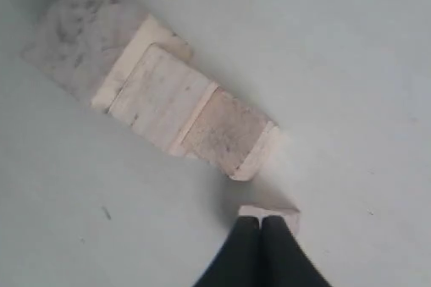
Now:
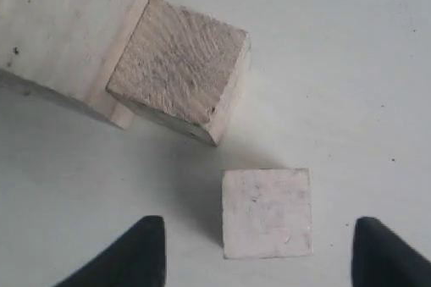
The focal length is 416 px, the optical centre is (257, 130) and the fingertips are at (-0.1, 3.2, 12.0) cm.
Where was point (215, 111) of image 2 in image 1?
[239, 168]
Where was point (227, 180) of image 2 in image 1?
[240, 211]
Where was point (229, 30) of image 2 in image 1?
[257, 118]
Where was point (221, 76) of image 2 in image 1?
[246, 147]
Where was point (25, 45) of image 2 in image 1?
[141, 114]
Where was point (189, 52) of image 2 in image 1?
[231, 128]
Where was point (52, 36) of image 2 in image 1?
[155, 111]
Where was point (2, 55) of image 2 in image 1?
[128, 118]
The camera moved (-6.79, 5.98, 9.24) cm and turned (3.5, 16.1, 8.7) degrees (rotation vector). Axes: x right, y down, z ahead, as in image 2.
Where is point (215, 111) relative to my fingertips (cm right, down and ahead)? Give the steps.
Match in image 1: (239, 168)
Lens distortion: small
Without the rotation = (239, 168) rotated by (-3.5, -16.1, -8.7) degrees = (126, 208)
Parallax in y = 208 - 111 = 97 px
Pixels from centre = 208 - 130 = 78 px
Depth = (focal length * move down - pixels from centre * move ahead) / parallax = (416 * 5.98 - 78 * 9.24) / 97 = (2487.68 - 720.72) / 97 = 1766.96 / 97 = 18.2 cm
Right of the camera = (x - centre x) * depth / focal length = (215 - 257) * 18.2 / 416 = -1.8 cm
Down from the camera = (y - centre y) * depth / focal length = (111 - 130) * 18.2 / 416 = -0.8 cm
From the fingertips = (right, down, depth) - fingertips = (-1.8, -0.8, 18.2) - (-0.1, 3.2, 12.0) = (-1.7, -4.0, 6.2) cm
Would the fingertips close on that exact spot? no
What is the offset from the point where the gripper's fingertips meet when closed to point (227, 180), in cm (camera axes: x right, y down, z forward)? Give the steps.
Match in image 1: (240, 211)
Lens distortion: small
Without the rotation = (240, 211) rotated by (-3.5, -16.1, -8.7) degrees = (133, 253)
Parallax in x = 133 - 227 = -94 px
Pixels from centre = 133 - 257 = -124 px
Depth = (focal length * move right - pixels from centre * move ahead) / parallax = (416 * (-6.79) - (-124) * 9.24) / (-94) = (-2824.64 - (-1145.76)) / (-94) = -1678.88 / (-94) = 17.9 cm
Right of the camera = (x - centre x) * depth / focal length = (227 - 257) * 17.9 / 416 = -1.3 cm
Down from the camera = (y - centre y) * depth / focal length = (180 - 130) * 17.9 / 416 = 2.2 cm
From the fingertips = (right, down, depth) - fingertips = (-1.3, 2.2, 17.9) - (-0.1, 3.2, 12.0) = (-1.2, -1.0, 5.9) cm
Would the fingertips close on that exact spot? no
